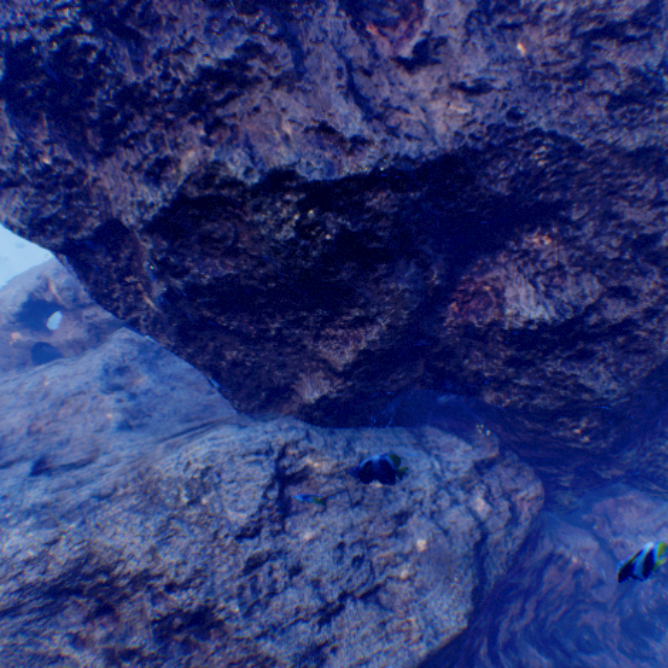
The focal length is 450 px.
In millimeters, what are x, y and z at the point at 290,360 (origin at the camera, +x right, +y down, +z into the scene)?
(-410, 239, 4284)

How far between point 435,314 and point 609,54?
234cm

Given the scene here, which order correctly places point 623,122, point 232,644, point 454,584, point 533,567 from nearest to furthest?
point 623,122 → point 232,644 → point 454,584 → point 533,567

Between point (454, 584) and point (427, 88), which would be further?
point (454, 584)

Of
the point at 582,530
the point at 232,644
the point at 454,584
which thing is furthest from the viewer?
the point at 582,530

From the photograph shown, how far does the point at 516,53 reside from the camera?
3.39 meters

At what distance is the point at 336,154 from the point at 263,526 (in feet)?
10.2

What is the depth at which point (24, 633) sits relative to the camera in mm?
3942

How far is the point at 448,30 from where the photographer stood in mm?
3339

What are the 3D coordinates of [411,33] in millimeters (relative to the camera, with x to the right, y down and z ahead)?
(583, -2274, 3346)

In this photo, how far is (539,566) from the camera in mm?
5805

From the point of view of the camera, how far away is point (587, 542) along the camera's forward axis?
20.4ft

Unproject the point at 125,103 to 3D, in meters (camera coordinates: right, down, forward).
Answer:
(-1.45, -1.61, 3.09)

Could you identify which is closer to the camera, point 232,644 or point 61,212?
point 61,212

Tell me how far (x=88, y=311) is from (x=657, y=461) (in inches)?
294

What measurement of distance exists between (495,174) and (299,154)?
1.53 metres

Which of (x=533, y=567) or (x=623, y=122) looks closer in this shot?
(x=623, y=122)

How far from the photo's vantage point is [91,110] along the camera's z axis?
3.16m

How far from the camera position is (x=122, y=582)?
150 inches

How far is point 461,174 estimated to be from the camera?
3.38 metres

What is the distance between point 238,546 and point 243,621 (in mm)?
579

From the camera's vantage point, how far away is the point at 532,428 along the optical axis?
15.4ft

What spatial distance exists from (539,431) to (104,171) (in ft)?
15.1
